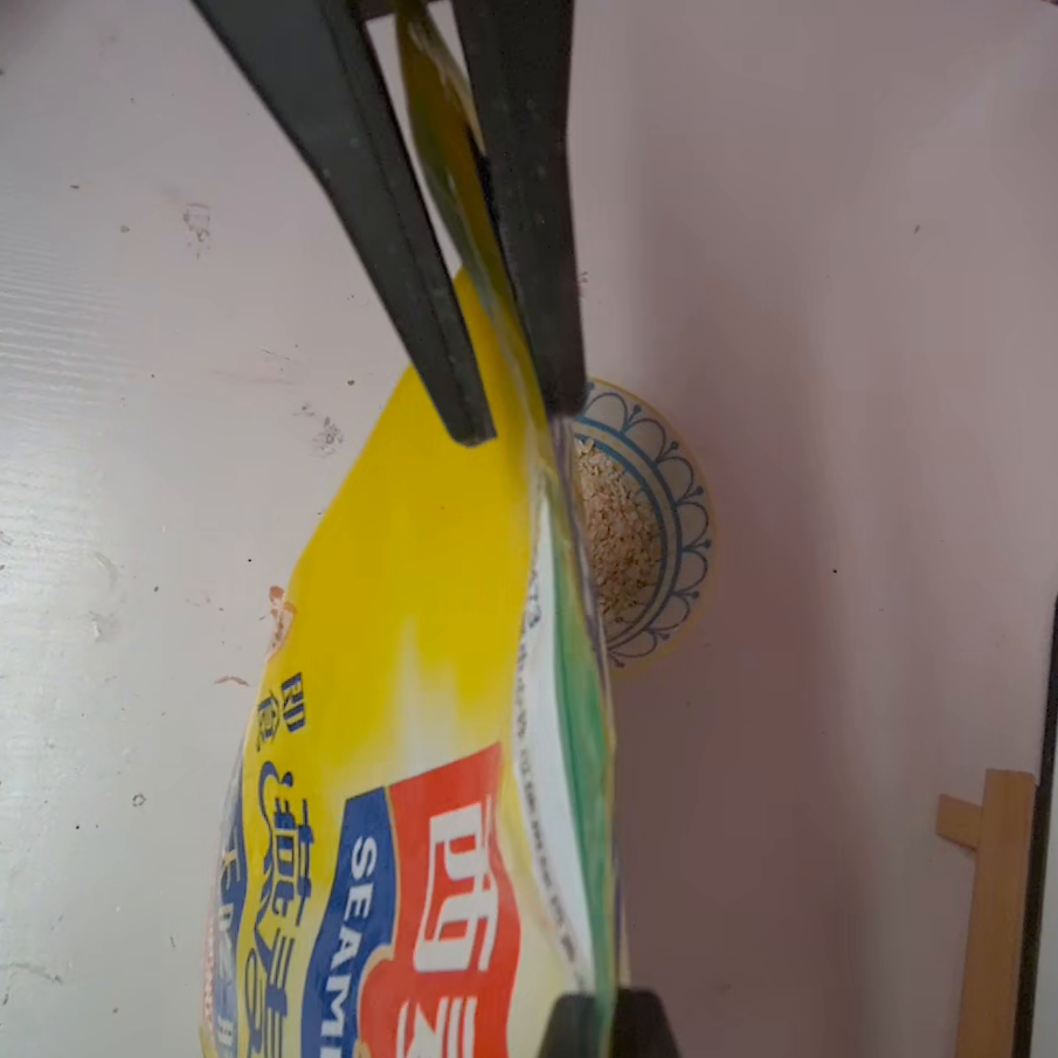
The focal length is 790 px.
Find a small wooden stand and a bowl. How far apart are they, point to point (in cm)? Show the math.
Small wooden stand: at (988, 1000), depth ≈ 32.7 cm
Bowl: at (690, 514), depth ≈ 34.2 cm
Difference across the image ≈ 22.6 cm
Depth difference = 34.2 - 32.7 = 1.5 cm
Distance = √(difference across the image² + depth difference²) = √(22.6² + 1.5²) = 22.6 cm
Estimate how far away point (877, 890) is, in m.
0.380
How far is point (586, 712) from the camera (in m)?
0.096
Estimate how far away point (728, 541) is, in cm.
39.9
